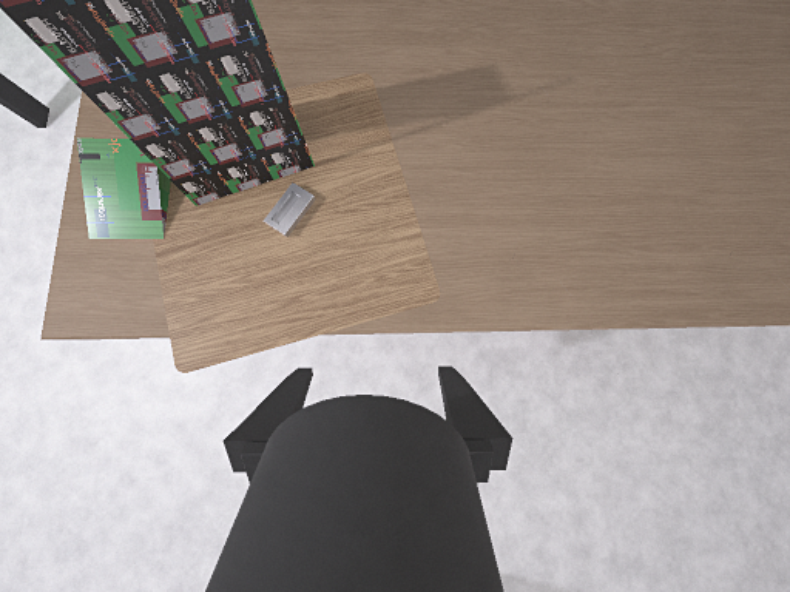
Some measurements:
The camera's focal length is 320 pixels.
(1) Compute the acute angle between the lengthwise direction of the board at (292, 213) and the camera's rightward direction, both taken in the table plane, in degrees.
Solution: 57
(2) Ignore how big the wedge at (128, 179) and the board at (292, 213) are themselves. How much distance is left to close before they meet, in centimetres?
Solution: 12.9
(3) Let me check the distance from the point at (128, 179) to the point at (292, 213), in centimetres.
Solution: 20.6
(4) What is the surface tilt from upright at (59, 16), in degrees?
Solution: 14
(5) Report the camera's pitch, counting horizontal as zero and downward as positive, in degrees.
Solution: 80
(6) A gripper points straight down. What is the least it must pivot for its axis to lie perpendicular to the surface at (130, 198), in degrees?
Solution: 18
